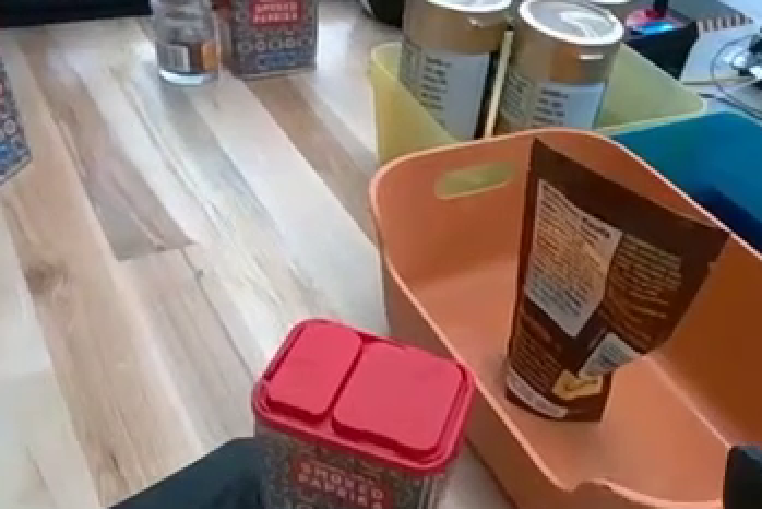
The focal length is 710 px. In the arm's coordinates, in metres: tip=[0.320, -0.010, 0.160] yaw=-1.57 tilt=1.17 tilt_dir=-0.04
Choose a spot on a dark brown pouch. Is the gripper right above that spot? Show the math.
Dark brown pouch: pixel (592, 280)
Spot straight below the gripper: below the picture
Error right in the picture: about 0.058 m
Error up in the picture: about 0.153 m
Picture right, in the arm's axes = (cos(yaw), sin(yaw)) = (cos(-1.57), sin(-1.57)) = (0.001, -1.000)
Picture up, in the arm's axes = (-sin(yaw), cos(yaw)) = (1.000, 0.001)
Move = error right * picture right + error up * picture up = 0.058 * (0.001, -1.000) + 0.153 * (1.000, 0.001) = (0.153, -0.058) m
Goal = tip + move = (0.320, -0.010) + (0.153, -0.058) = (0.473, -0.068) m
Distance to move = sqrt(0.153^2 + (-0.058)^2) = 0.164 m
Lined up (within 0.02 m)? 0.164 >= 0.02, so no
